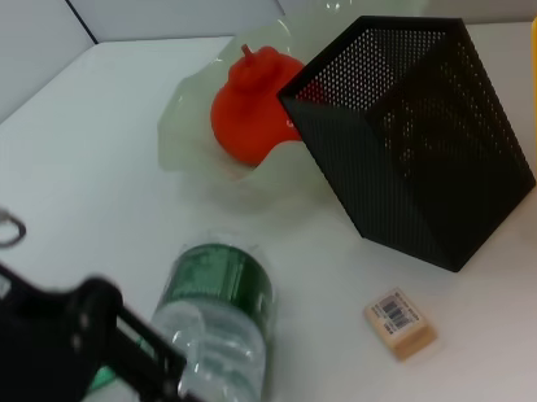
[request] Would the eraser mostly fit inside a crop of the image's right half?
[reply] yes
[request] With a gradient filter shading the upper part of the frame, which of the orange at pixel column 256, row 108 or the eraser receives heavier shading?
[reply] the orange
[request] Using a camera frame where z increases straight out from the lens, is the z value of the bottle at pixel column 221, row 332 larger than that of the orange at pixel column 256, row 108?
[reply] no
[request] With pixel rows counted downward from the top edge, which has the larger row number, the eraser or the orange at pixel column 256, row 108?
[reply] the eraser
[request] Suppose someone insists the orange at pixel column 256, row 108 is not farther from the camera than the eraser. Are they right or wrong?
[reply] wrong
[request] Poking the eraser so it drifts away from the bottle at pixel column 221, row 332: left or right side, as the camera sees it?
[reply] left
